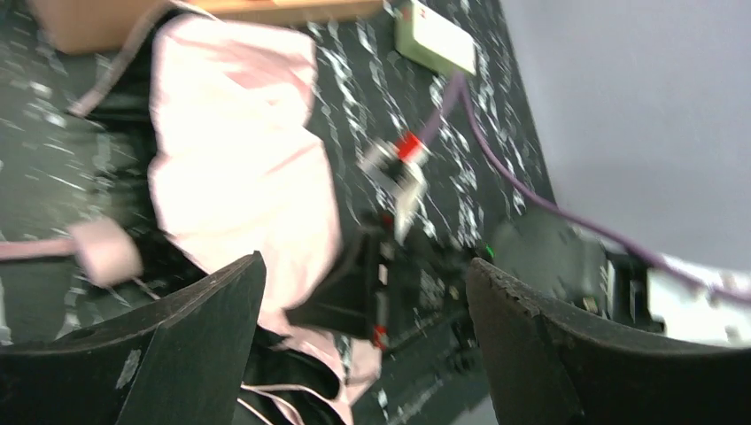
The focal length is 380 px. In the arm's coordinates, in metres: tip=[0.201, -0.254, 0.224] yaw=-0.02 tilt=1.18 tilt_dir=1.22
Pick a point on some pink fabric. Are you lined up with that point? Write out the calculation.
Pink fabric: pixel (243, 199)
Where the gripper would land if it went straight down: (205, 276)
Offset right in the picture ≈ -0.006 m (measured parallel to the ground, though from here the point appears right of the landing spot)
Offset up in the picture ≈ 0.046 m
Picture right, in the arm's axes = (cos(yaw), sin(yaw)) = (cos(-0.02), sin(-0.02)) = (1.000, -0.020)
Picture up, in the arm's axes = (-sin(yaw), cos(yaw)) = (0.020, 1.000)
Move = offset right × picture right + offset up × picture up = -0.006 × (1.000, -0.020) + 0.046 × (0.020, 1.000) = (-0.005, 0.046) m
New position = tip + move = (0.201, -0.254) + (-0.005, 0.046) = (0.196, -0.208) m
Length of the move = √((-0.005)² + 0.046²) = 0.046 m
Lined up (within 0.02 m)? 0.046 ≥ 0.02, so no
